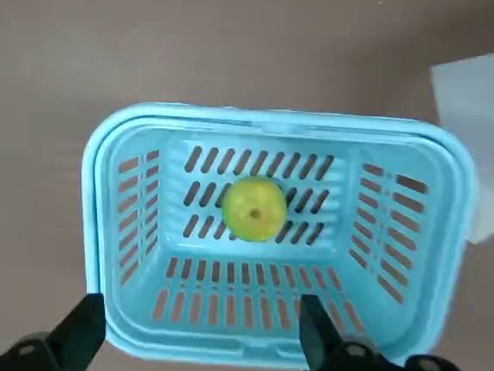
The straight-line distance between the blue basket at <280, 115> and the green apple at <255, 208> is 15 cm.
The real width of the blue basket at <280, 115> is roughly 32 cm.
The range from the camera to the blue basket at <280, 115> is 26 cm.
